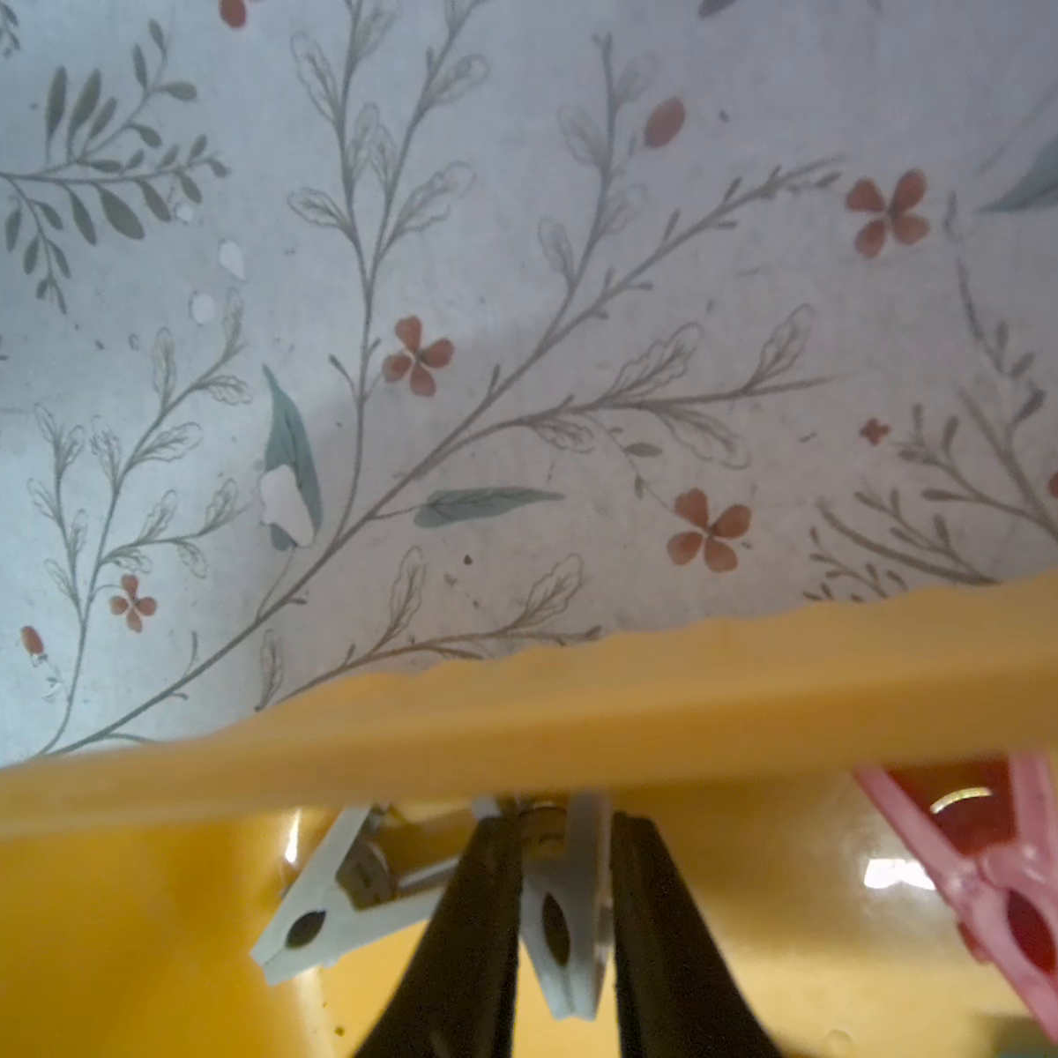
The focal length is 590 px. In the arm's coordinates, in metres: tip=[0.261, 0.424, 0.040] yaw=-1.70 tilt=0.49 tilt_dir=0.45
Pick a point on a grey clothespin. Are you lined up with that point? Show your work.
Grey clothespin: pixel (571, 918)
Spot straight below the gripper: (569, 852)
Error right in the image ~ 0.001 m
Error up in the image ~ -0.010 m
Image right, in the arm's axes = (cos(yaw), sin(yaw)) = (cos(-1.70), sin(-1.70)) = (-0.129, -0.992)
Image up, in the arm's axes = (-sin(yaw), cos(yaw)) = (0.992, -0.129)
Move = error right * image right + error up * image up = 0.001 * (-0.129, -0.992) + (-0.010) * (0.992, -0.129) = (-0.010, 0.000) m
Goal = tip + move = (0.261, 0.424) + (-0.010, 0.000) = (0.251, 0.424) m
Length of the move = sqrt((-0.010)**2 + 0.000**2) = 0.010 m
Lined up (within 0.02 m)? 0.010 < 0.02, so yes
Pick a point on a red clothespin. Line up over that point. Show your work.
Red clothespin: pixel (1007, 881)
Spot straight below the gripper: (569, 852)
Error right in the image ~ 0.063 m
Error up in the image ~ 0.003 m
Image right, in the arm's axes = (cos(yaw), sin(yaw)) = (cos(-1.70), sin(-1.70)) = (-0.129, -0.992)
Image up, in the arm's axes = (-sin(yaw), cos(yaw)) = (0.992, -0.129)
Move = error right * image right + error up * image up = 0.063 * (-0.129, -0.992) + 0.003 * (0.992, -0.129) = (-0.005, -0.063) m
Goal = tip + move = (0.261, 0.424) + (-0.005, -0.063) = (0.256, 0.361) m
Length of the move = sqrt((-0.005)**2 + (-0.063)**2) = 0.063 m
Lined up already (within 0.02 m)? 0.063 >= 0.02, so no
